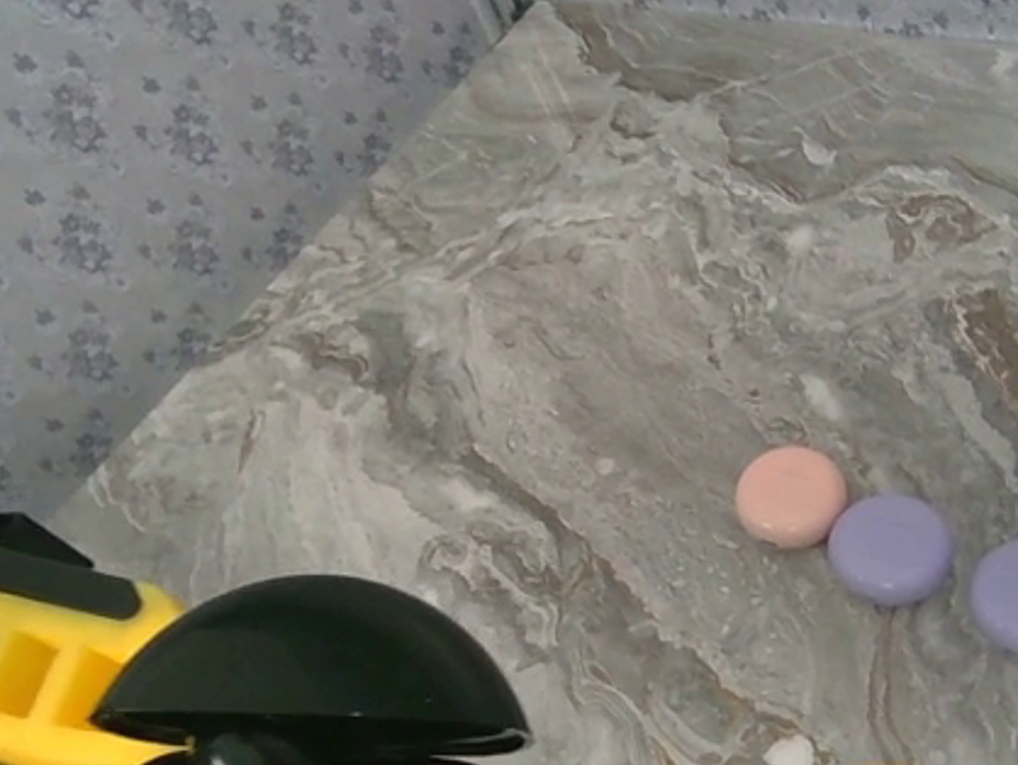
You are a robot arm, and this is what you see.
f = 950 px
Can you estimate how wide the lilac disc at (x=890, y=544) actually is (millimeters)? Probably around 48 mm.
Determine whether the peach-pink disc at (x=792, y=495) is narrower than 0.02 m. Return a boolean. False
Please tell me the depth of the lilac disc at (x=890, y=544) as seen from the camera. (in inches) Somewhere near 15.5 in.
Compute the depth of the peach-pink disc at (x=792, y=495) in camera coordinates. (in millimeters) 425 mm or so.
